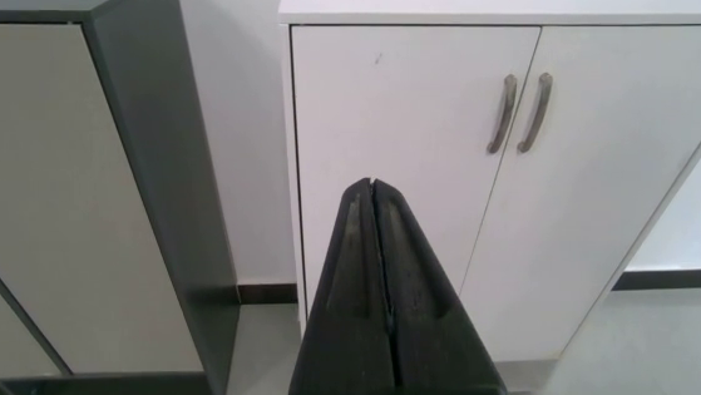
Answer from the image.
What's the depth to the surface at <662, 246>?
Its depth is about 990 millimetres.
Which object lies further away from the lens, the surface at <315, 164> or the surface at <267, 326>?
The farther one is the surface at <267, 326>.
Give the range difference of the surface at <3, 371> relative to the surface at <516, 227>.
Approximately 114 millimetres.
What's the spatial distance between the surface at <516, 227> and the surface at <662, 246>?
689 millimetres
